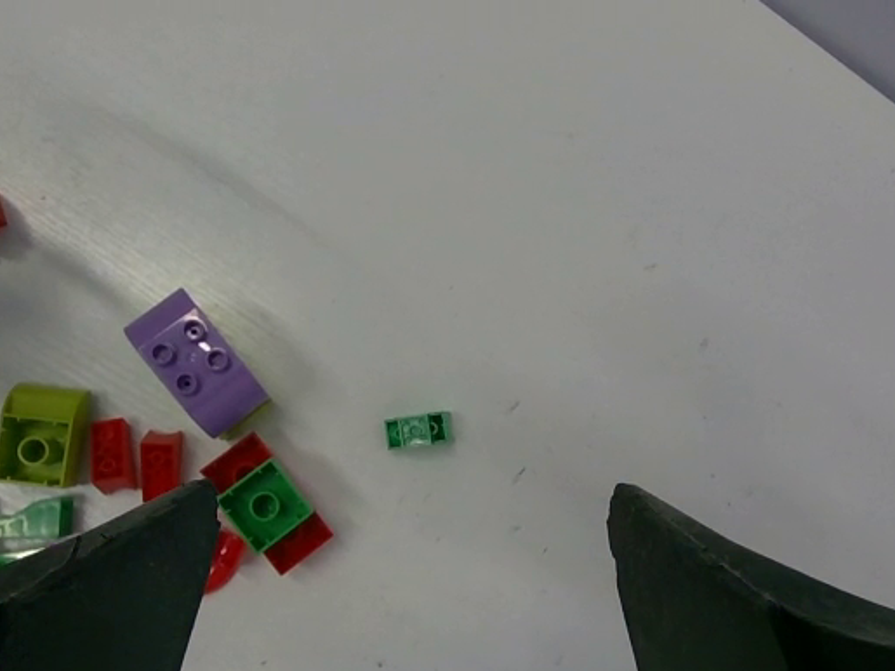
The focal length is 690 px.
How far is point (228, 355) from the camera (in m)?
0.292
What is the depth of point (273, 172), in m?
0.358
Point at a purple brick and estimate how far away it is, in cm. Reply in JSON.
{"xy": [174, 338], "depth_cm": 28.9}
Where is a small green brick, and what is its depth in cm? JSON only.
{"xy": [265, 504], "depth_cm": 31.5}
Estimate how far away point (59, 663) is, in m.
0.088
